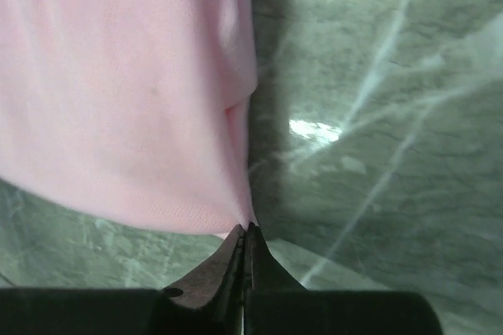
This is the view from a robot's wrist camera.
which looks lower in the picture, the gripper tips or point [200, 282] Point [200, 282].
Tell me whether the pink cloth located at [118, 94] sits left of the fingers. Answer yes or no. Yes.
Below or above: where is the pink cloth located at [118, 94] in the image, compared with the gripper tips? Above.
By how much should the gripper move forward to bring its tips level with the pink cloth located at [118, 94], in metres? Roughly 0.043 metres.
